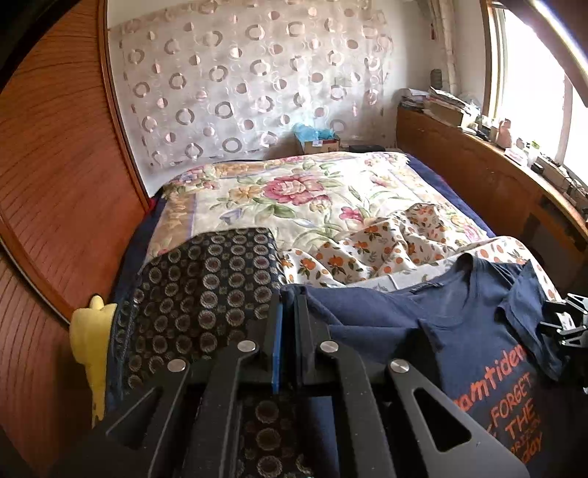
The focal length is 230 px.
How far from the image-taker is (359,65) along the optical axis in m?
1.31

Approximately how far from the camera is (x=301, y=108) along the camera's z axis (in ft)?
5.09

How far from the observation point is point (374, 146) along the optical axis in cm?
176.3

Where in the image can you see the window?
[533,74]

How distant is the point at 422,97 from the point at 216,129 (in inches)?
67.63

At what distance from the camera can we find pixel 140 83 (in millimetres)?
1089

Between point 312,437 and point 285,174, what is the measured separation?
1068 mm

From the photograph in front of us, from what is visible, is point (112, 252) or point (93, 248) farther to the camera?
point (112, 252)

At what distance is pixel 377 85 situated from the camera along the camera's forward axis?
4.733 feet

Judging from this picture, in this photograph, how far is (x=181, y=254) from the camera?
0.22 meters

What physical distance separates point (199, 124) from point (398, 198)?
4.916ft

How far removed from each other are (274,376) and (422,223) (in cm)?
83.2

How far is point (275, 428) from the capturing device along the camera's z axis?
110 millimetres

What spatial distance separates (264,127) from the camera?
1.61 m

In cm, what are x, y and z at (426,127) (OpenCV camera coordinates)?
(109.8, -97.0, 137.1)

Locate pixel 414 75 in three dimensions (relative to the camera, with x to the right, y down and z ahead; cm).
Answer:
(115.9, -159.4, 138.0)

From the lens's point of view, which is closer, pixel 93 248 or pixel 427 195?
pixel 93 248

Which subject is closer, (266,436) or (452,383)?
(266,436)
